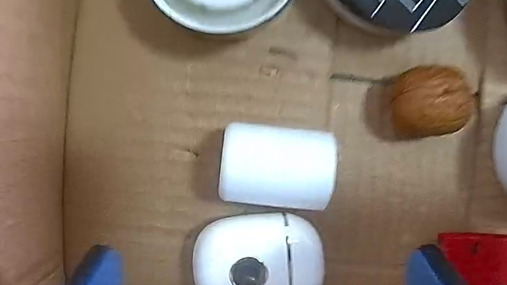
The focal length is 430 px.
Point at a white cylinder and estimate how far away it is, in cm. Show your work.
Position in the image: (278, 165)
Edges: (220, 161), (337, 173)
Span in pixels = √((337 − 220)² + (173 − 161)²) = 118 px
Actual span ≈ 4.4 cm
Distance from the camera = focal length × actual span ÷ span in pixels = 430 × 4.4 ÷ 118 = 16.0 cm
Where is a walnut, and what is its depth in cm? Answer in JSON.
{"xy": [433, 99], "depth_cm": 17.0}
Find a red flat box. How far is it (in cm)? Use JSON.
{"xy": [492, 259], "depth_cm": 18.7}
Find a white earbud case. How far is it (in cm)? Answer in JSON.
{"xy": [258, 274], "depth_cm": 16.6}
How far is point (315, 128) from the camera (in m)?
0.189
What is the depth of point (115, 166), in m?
0.183
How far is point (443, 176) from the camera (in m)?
0.196
